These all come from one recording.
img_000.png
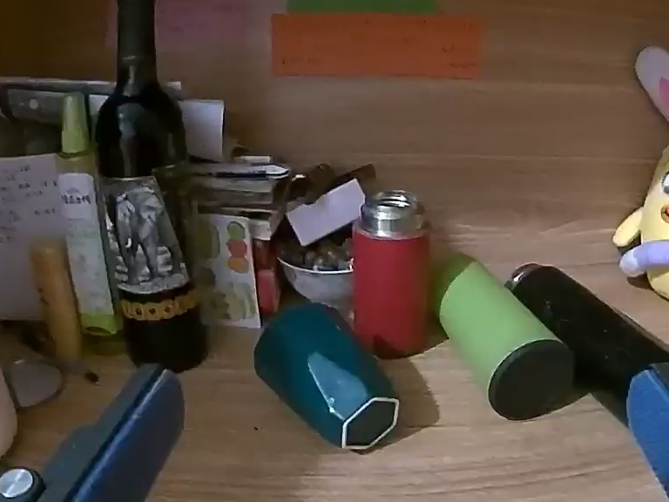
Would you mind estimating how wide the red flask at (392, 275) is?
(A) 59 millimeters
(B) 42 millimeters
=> (A) 59 millimeters
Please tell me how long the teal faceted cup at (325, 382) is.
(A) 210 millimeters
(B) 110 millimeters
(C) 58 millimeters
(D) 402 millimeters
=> (B) 110 millimeters
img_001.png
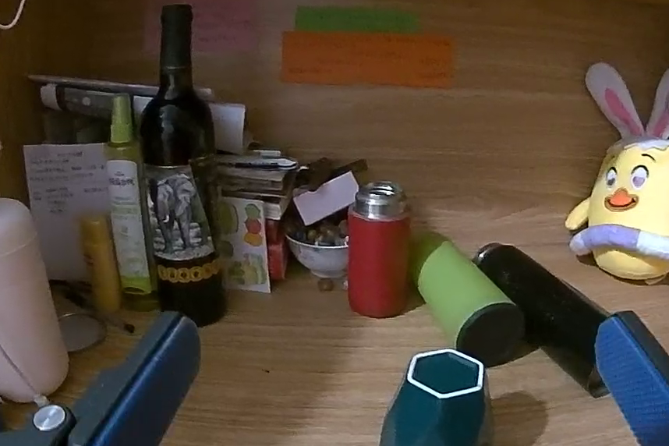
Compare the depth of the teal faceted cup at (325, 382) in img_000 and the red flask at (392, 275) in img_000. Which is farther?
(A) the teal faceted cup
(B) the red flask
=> (B) the red flask
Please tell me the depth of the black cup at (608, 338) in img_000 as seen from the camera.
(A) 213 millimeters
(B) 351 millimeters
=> (B) 351 millimeters
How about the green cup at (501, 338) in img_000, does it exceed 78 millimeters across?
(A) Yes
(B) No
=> (B) No
